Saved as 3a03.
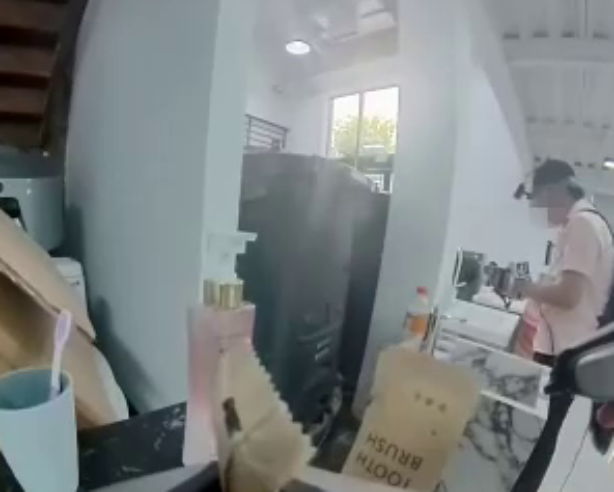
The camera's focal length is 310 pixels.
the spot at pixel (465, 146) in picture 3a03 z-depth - 1.24 m.
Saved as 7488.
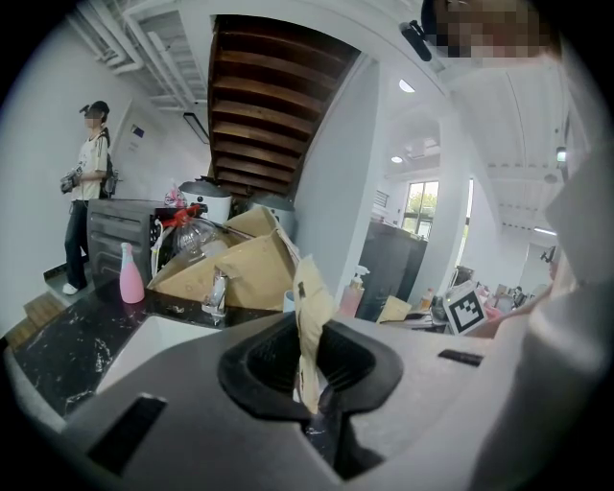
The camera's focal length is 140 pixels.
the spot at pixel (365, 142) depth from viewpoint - 0.81 m.
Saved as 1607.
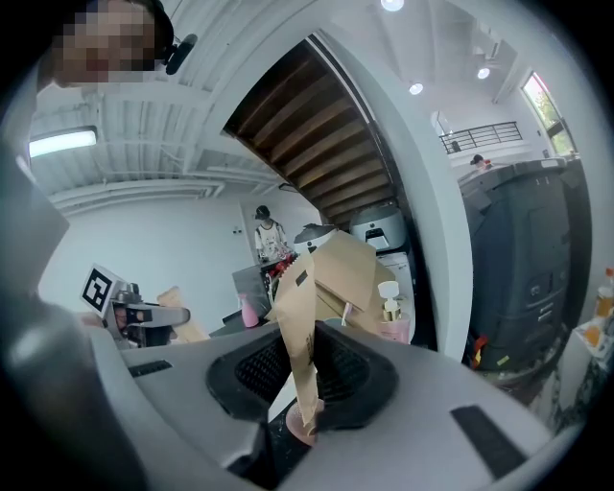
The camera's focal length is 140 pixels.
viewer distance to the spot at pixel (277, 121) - 1.28 m.
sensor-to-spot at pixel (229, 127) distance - 1.33 m.
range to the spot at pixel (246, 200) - 2.88 m.
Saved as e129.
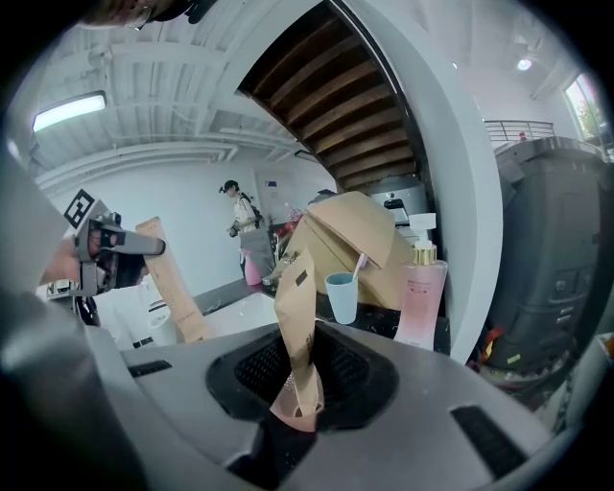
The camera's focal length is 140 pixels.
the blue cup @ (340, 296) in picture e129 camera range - 0.32 m.
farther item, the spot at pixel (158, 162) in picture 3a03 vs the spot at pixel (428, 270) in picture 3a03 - The spot at pixel (428, 270) in picture 3a03.
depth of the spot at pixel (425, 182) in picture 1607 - 0.48 m.
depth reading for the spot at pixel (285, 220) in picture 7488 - 1.51 m.
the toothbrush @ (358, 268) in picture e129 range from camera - 0.33 m.
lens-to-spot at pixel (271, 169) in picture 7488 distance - 2.08 m.
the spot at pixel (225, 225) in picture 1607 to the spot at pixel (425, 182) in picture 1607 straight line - 2.86 m.
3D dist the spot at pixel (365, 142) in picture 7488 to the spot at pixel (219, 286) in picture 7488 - 1.12 m.
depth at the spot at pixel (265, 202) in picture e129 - 2.79 m.
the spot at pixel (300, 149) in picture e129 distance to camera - 2.61 m.
